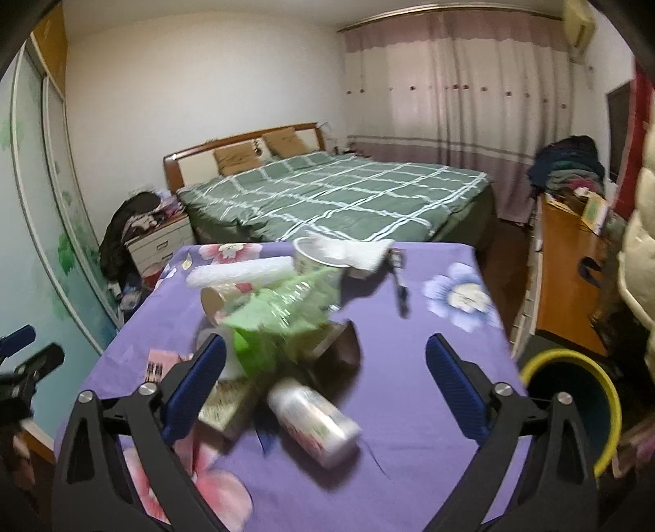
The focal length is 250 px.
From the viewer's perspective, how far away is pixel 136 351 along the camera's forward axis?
0.300 m

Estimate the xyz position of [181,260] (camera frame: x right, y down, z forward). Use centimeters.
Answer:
(-33.8, -1.6, 52.5)

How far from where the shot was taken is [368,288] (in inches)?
15.16

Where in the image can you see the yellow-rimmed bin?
(595,402)

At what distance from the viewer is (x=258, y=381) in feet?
0.764

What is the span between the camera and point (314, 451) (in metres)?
0.161

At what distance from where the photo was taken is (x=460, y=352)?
25.6 cm

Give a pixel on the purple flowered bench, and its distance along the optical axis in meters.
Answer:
(403, 372), 0.252 meters

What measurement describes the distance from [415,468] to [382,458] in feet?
0.106

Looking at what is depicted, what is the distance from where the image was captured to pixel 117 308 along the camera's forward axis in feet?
4.889

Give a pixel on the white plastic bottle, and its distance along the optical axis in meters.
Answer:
[315, 419], 0.175 meters

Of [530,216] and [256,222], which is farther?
[530,216]

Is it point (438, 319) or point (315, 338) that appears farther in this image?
point (438, 319)

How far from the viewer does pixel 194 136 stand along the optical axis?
194.5 cm

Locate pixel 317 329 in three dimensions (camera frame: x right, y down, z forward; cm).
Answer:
(-0.7, 6.1, 24.3)

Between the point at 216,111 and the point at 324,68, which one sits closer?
the point at 216,111

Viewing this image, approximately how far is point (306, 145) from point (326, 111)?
771 mm

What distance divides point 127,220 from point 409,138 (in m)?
3.089

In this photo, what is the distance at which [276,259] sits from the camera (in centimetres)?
34.8

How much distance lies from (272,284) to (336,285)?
0.087m
